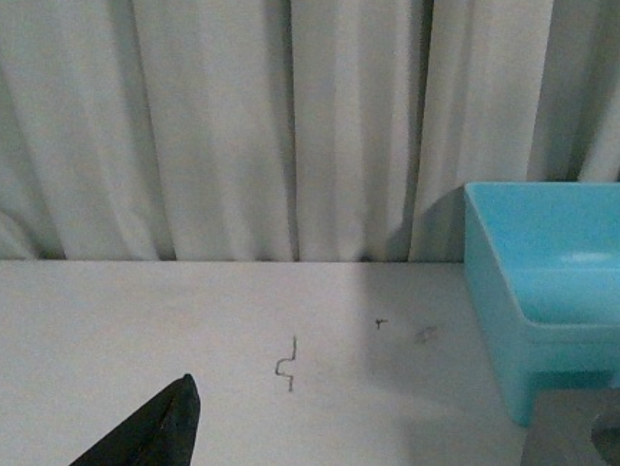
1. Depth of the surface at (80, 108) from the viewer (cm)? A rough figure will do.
55 cm
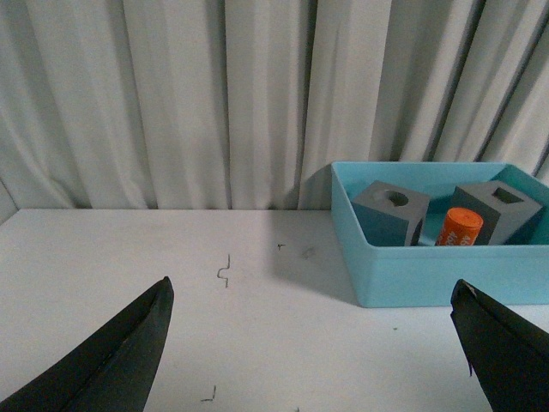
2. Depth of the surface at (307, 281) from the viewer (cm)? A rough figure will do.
48 cm
